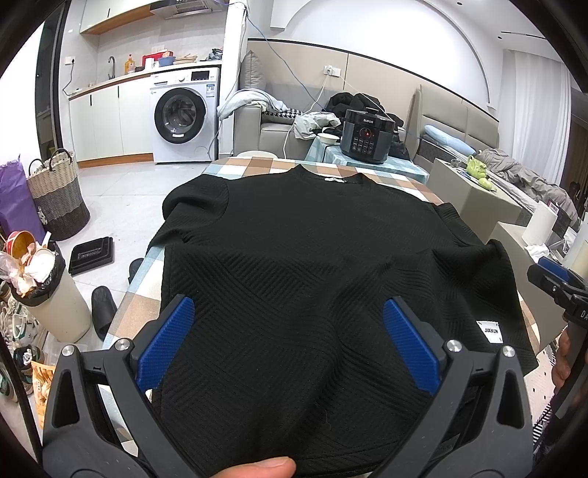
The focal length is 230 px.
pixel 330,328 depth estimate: 23 cm
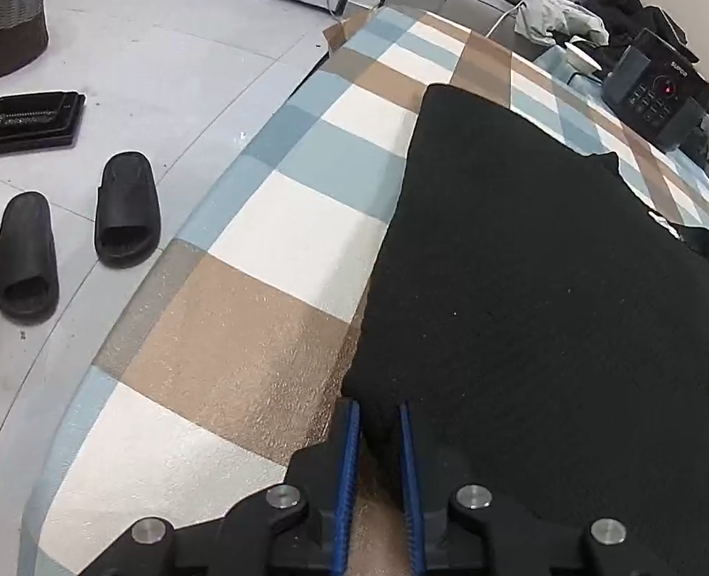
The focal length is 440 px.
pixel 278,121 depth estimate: 25 cm
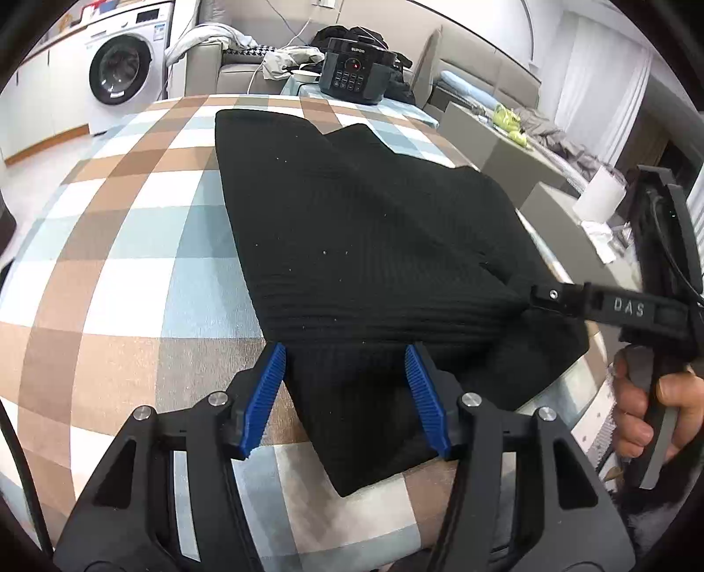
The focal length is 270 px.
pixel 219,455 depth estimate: 5 cm
